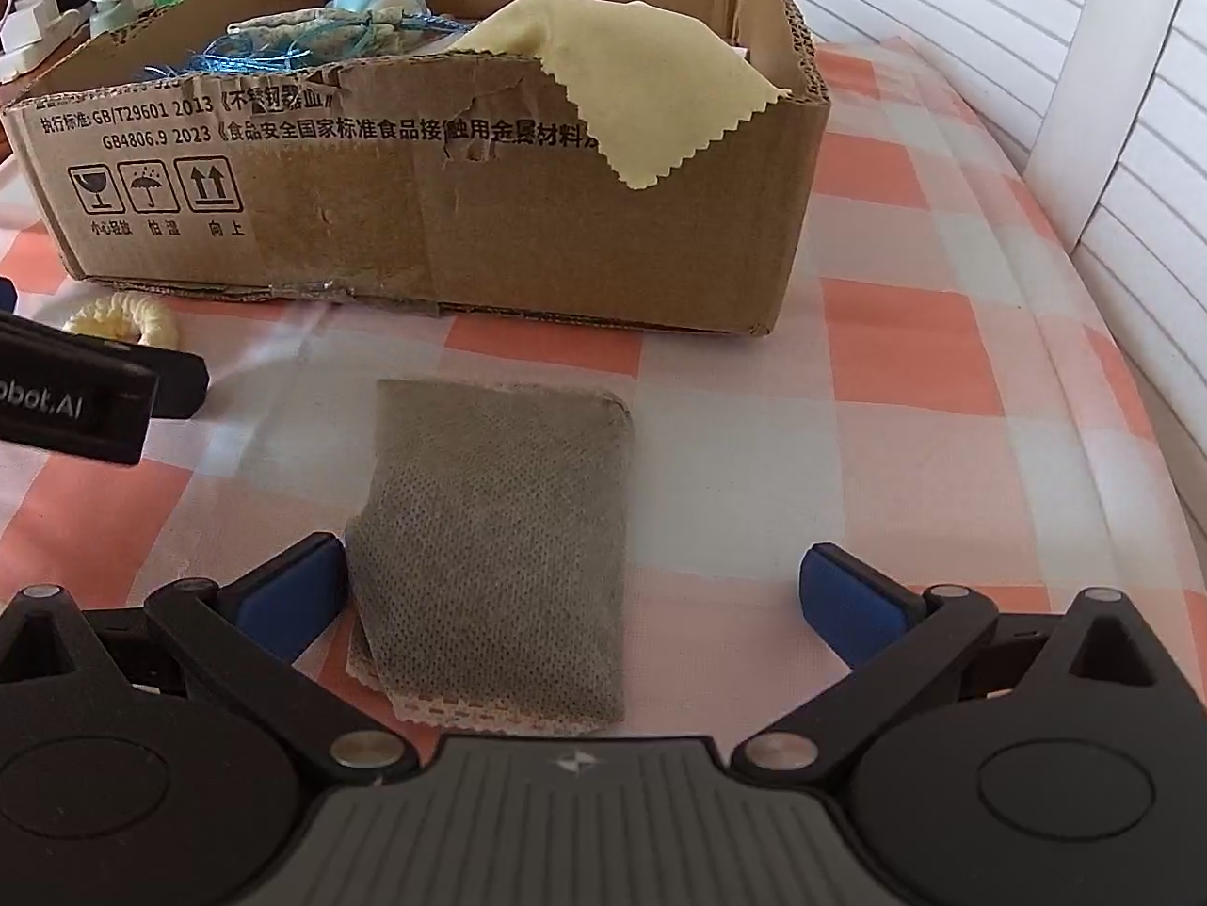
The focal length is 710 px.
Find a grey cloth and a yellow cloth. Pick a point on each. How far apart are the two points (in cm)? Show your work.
Grey cloth: pixel (487, 543), depth ≈ 14.4 cm
Yellow cloth: pixel (654, 84), depth ≈ 13.3 cm
Offset in the image plane ≈ 10.0 cm
Depth offset = 14.4 − 13.3 = 1.1 cm
Total distance = √(offset in the image plane² + depth offset²) = √(10.0² + 1.1²) = 10.1 cm
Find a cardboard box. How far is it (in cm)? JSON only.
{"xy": [450, 182], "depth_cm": 16.7}
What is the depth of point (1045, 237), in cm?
25.2
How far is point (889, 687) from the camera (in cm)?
7.1
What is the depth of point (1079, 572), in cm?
14.5
